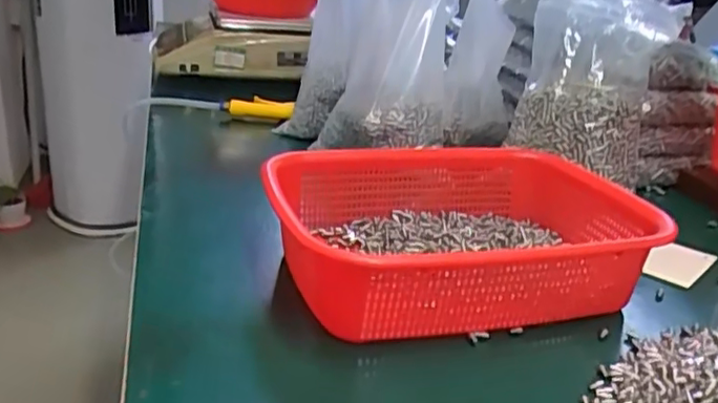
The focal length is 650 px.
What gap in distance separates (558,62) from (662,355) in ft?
1.16

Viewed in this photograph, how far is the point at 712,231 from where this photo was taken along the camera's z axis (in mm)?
679

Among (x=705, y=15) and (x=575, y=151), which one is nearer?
(x=575, y=151)

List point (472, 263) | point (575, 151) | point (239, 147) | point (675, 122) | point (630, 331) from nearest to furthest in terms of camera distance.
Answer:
1. point (472, 263)
2. point (630, 331)
3. point (575, 151)
4. point (675, 122)
5. point (239, 147)

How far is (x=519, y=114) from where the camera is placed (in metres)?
0.70

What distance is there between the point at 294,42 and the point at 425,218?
0.62 meters

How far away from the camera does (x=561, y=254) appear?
41.8 cm

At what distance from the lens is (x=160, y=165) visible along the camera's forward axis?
48.29 inches

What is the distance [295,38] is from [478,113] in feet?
1.62

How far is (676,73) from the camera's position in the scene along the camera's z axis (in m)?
0.72

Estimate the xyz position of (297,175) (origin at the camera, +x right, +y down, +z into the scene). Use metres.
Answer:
(-0.052, -0.022, 0.556)

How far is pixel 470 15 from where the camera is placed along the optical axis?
79.0cm

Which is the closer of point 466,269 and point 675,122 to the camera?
point 466,269

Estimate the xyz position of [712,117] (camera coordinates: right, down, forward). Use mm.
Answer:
(406, -97, 752)

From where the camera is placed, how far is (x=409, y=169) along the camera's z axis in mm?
593

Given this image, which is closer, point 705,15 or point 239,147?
point 239,147

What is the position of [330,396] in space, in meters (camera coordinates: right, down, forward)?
(-0.018, 0.119, 0.400)

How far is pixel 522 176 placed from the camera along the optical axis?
0.61m

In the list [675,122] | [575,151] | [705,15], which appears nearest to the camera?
[575,151]

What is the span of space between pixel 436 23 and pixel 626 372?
427 mm

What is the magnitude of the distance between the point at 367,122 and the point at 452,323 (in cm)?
32.6

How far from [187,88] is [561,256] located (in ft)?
2.94

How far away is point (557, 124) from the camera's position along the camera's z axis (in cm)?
65.8
